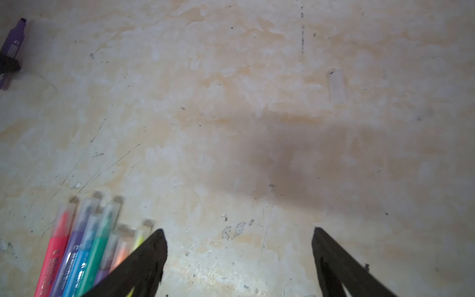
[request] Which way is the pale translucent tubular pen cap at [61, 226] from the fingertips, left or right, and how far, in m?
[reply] I'd say 0.220 m left.
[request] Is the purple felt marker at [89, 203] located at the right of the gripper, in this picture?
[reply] no
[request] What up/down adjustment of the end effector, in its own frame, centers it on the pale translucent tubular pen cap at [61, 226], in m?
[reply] You'd move 0.086 m down.
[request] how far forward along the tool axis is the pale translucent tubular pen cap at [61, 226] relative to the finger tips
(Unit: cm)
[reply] 7.8 cm more.
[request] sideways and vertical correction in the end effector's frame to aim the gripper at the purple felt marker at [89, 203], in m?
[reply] It's 0.191 m left and 0.067 m down.
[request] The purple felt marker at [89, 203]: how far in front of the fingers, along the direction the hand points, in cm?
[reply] Approximately 9.4 cm.
